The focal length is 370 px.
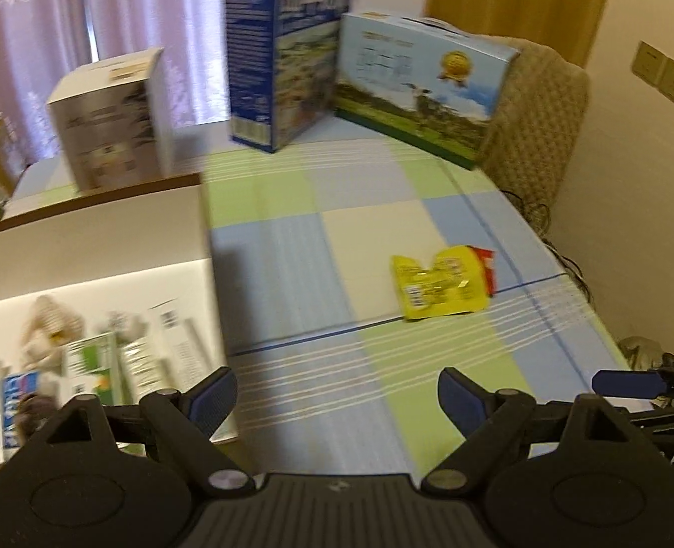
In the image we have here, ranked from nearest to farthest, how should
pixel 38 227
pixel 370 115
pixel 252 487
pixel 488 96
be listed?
1. pixel 252 487
2. pixel 38 227
3. pixel 488 96
4. pixel 370 115

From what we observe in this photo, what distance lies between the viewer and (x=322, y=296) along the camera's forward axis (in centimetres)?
39.2

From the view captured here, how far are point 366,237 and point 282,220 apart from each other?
107 millimetres

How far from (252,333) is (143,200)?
0.549ft

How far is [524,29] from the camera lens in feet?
1.995

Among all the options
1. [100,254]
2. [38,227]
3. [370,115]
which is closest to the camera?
[38,227]

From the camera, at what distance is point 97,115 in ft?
1.121

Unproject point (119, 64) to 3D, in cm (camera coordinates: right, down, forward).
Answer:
(-26.4, -25.6, 34.5)

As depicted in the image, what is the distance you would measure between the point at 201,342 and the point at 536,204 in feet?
3.054

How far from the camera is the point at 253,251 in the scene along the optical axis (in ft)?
1.385

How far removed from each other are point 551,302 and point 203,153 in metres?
0.548

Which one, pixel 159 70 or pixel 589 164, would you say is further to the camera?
pixel 589 164

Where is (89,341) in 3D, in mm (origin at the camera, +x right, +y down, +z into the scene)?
(-231, 62, 290)

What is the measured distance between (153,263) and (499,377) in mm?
388

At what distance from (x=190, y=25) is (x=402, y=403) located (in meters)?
1.435

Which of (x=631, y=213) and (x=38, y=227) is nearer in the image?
(x=38, y=227)

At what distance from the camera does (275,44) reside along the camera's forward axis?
0.419 meters

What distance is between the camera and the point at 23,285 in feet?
1.074

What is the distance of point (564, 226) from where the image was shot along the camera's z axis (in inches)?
36.44

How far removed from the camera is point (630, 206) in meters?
0.693

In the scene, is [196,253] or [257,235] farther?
[257,235]

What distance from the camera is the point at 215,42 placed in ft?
3.852

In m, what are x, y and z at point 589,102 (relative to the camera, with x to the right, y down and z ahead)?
(0.655, -0.450, 0.733)
